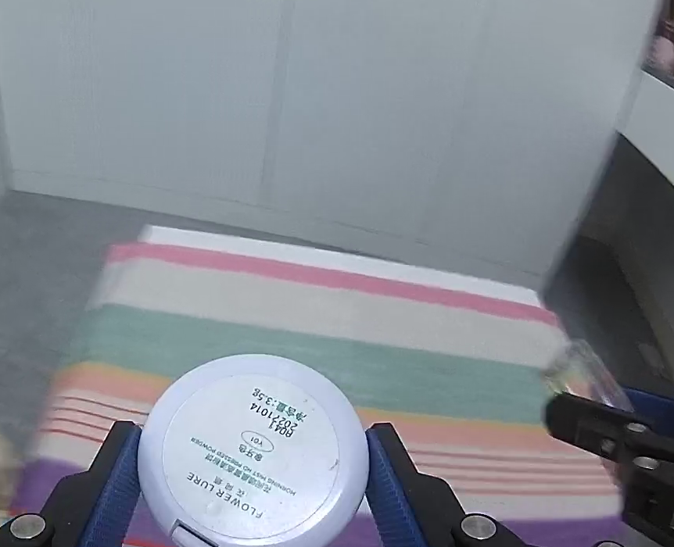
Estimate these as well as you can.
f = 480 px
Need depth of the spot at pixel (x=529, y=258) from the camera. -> 1.4 m
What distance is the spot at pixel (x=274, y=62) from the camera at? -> 1.1 m
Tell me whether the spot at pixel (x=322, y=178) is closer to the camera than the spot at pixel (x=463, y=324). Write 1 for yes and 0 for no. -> 0
